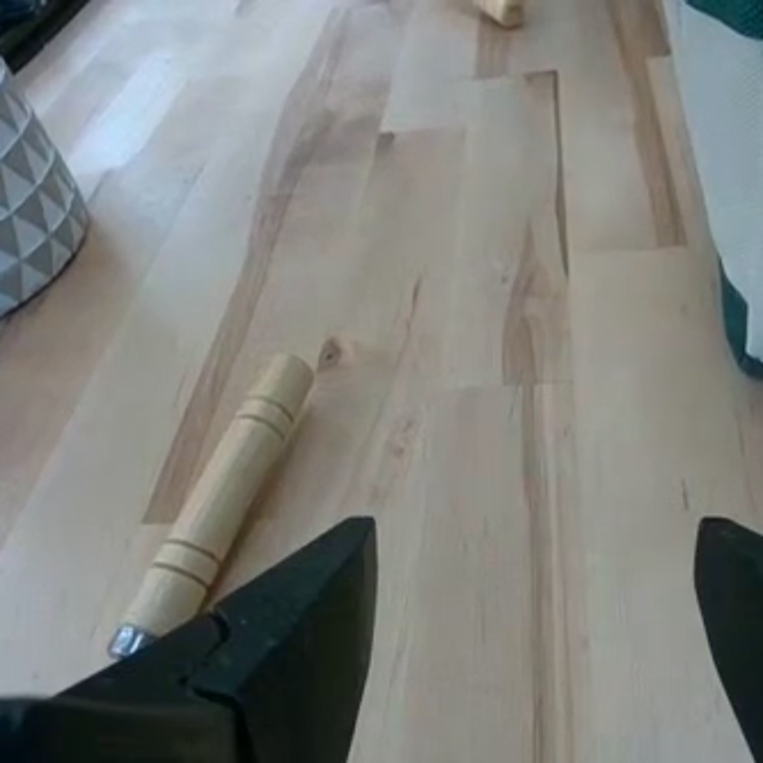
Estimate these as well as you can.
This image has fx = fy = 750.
**Question:** To drop the wooden handle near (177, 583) out of the shot soonest, which way should the camera pan, right or left?
**Answer:** Right

**Question:** If the gripper pushed the wooden handle sideways away from itself, which way would the wooden handle slide, left or right, from the camera's view?
**Answer:** Left

